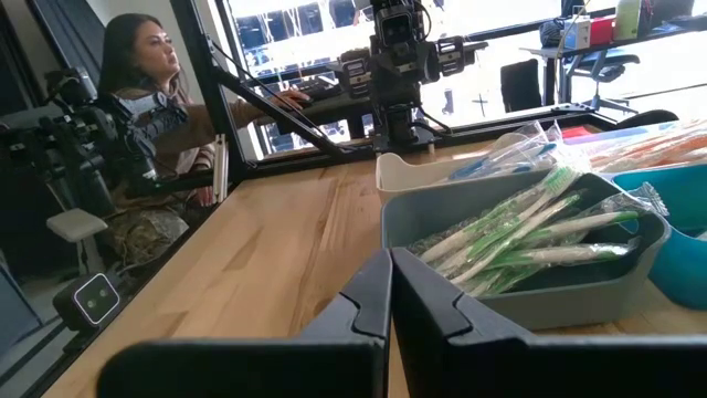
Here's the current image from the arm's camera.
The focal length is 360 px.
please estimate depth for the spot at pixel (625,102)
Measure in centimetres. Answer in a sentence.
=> The spot at pixel (625,102) sits 307.9 centimetres from the camera.
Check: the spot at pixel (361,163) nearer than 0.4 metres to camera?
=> no
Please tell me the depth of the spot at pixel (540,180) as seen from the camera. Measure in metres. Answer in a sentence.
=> Along the camera's viewing axis, the spot at pixel (540,180) is 0.346 metres out.
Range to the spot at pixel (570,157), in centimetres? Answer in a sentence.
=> From the viewpoint of this photo, the spot at pixel (570,157) is 34.7 centimetres away.
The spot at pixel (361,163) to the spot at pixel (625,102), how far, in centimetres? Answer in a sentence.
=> A straight line from the spot at pixel (361,163) to the spot at pixel (625,102) would be 337.6 centimetres long.
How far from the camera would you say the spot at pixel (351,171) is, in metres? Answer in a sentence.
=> The spot at pixel (351,171) sits 0.702 metres from the camera.
